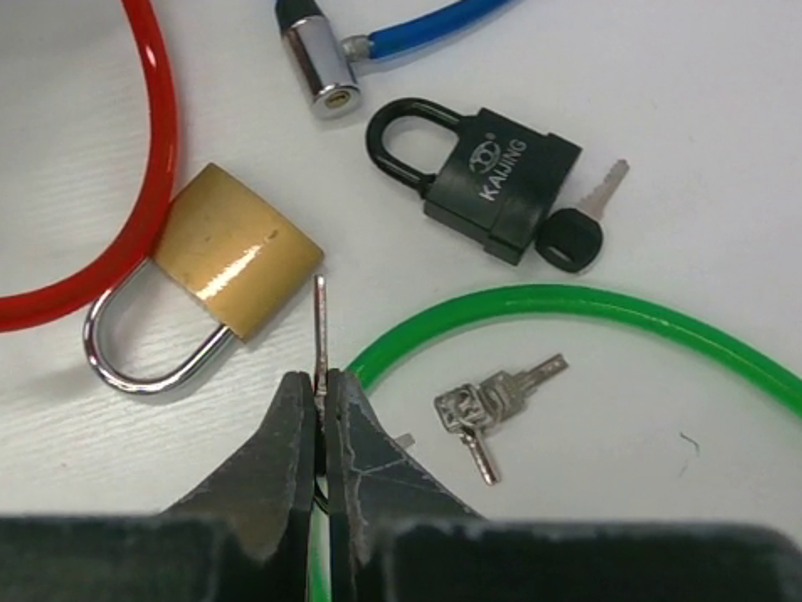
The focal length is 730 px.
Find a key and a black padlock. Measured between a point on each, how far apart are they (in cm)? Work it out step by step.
Key: pixel (569, 234), depth: about 31.3 cm
Black padlock: pixel (490, 192), depth: about 29.9 cm
Gap across the image: about 4.0 cm
Depth gap = 31.3 - 29.9 = 1.4 cm
Straight-line distance = sqrt(gap across the image^2 + depth gap^2) = sqrt(4.0^2 + 1.4^2) = 4.2 cm
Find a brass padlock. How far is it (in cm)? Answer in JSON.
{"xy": [237, 254], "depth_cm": 30.0}
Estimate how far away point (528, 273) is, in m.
0.315
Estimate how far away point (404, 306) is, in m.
0.311
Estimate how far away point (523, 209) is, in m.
0.295
